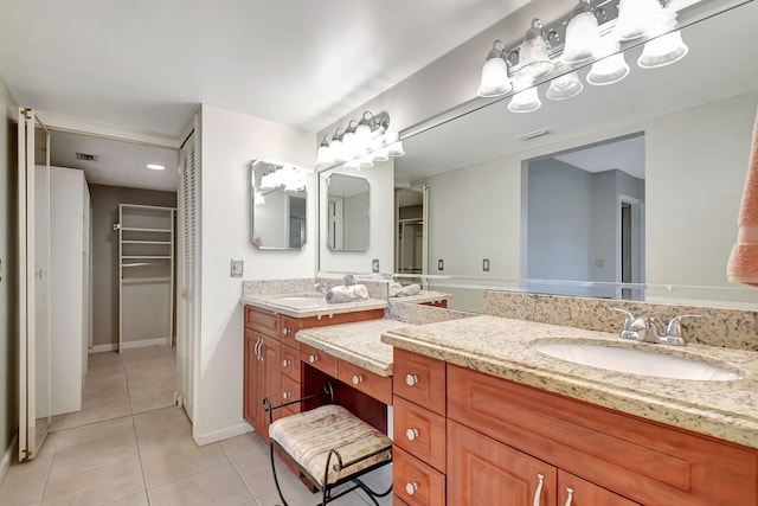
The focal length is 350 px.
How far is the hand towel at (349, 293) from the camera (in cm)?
214.3
